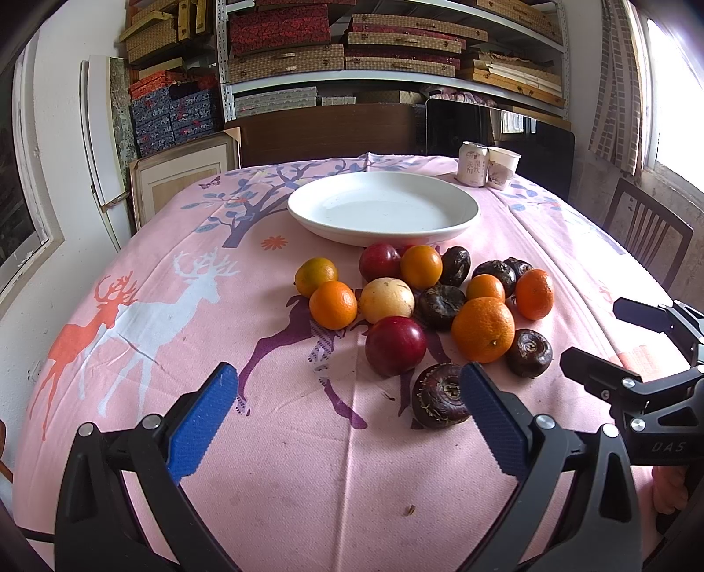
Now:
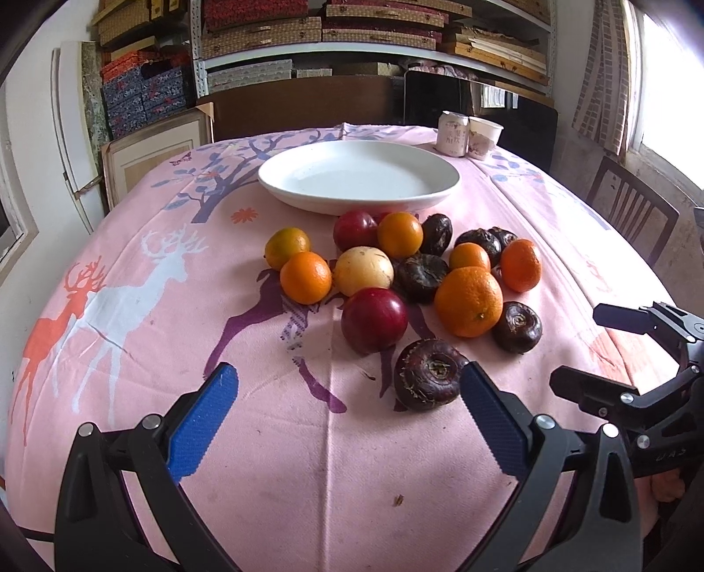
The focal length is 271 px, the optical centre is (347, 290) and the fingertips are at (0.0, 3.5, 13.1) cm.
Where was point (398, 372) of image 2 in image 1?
[415, 393]
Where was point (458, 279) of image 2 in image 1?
[473, 308]
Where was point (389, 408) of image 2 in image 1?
[406, 426]
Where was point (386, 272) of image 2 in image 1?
[408, 302]
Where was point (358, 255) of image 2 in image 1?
[382, 286]
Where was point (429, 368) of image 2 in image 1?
[444, 390]
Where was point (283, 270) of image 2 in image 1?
[312, 298]
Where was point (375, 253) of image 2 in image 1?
[398, 284]
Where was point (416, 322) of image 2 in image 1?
[434, 348]
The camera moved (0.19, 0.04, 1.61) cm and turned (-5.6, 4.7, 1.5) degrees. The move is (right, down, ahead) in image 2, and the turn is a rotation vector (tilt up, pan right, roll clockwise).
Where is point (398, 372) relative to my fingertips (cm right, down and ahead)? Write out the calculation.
Same point in image 1: (415, 393)
Lens distortion: too large to triangulate
Depth ≈ 13.9 cm
Right of the camera ≈ 2.7 cm
Down from the camera ≈ 4.4 cm
From the fingertips = (right, down, depth) - fingertips = (2.7, 4.4, 13.9) - (0.0, 3.5, 13.1) = (2.7, 0.9, 0.8) cm
If I closed now, would that point be between the fingertips? maybe
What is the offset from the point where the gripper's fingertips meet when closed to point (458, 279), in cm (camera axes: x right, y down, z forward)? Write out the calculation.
Same point in image 1: (473, 308)
Lens distortion: too large to triangulate
Depth ≈ 15.9 cm
Right of the camera ≈ 6.9 cm
Down from the camera ≈ -0.7 cm
From the fingertips = (right, down, depth) - fingertips = (6.9, -0.7, 15.9) - (0.0, 3.5, 13.1) = (6.9, -4.2, 2.8) cm
If I closed now, would that point be between the fingertips? no
